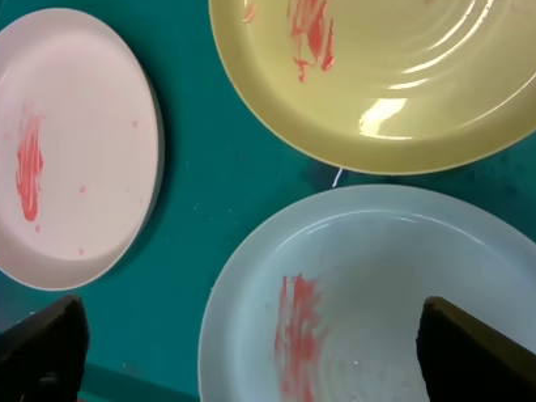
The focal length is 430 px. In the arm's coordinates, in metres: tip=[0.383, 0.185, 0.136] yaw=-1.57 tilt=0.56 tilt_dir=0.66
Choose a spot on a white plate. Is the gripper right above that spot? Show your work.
White plate: pixel (59, 139)
Where the gripper would land: (344, 235)
Gap right in the picture ≈ -0.200 m
Gap up in the picture ≈ 0.054 m
Picture right, in the arm's axes = (cos(yaw), sin(yaw)) = (cos(-1.57), sin(-1.57)) = (0.001, -1.000)
Picture up, in the arm's axes = (-sin(yaw), cos(yaw)) = (1.000, 0.001)
Move = gap right × picture right + gap up × picture up = -0.200 × (0.001, -1.000) + 0.054 × (1.000, 0.001) = (0.054, 0.200) m
Goal = tip + move = (0.383, 0.185) + (0.054, 0.200) = (0.437, 0.385) m
Distance to move = √(0.054² + 0.200²) = 0.207 m
Lined up (within 0.02 m)? 0.207 ≥ 0.02, so no
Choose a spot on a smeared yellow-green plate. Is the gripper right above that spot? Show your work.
Smeared yellow-green plate: pixel (413, 41)
Where the gripper would land: (344, 235)
Gap right in the picture ≈ 0.033 m
Gap up in the picture ≈ 0.096 m
Picture right, in the arm's axes = (cos(yaw), sin(yaw)) = (cos(-1.57), sin(-1.57)) = (0.001, -1.000)
Picture up, in the arm's axes = (-sin(yaw), cos(yaw)) = (1.000, 0.001)
Move = gap right × picture right + gap up × picture up = 0.033 × (0.001, -1.000) + 0.096 × (1.000, 0.001) = (0.096, -0.033) m
Goal = tip + move = (0.383, 0.185) + (0.096, -0.033) = (0.479, 0.152) m
Distance to move = √(0.096² + (-0.033)²) = 0.102 m
Lined up (within 0.02 m)? 0.102 ≥ 0.02, so no
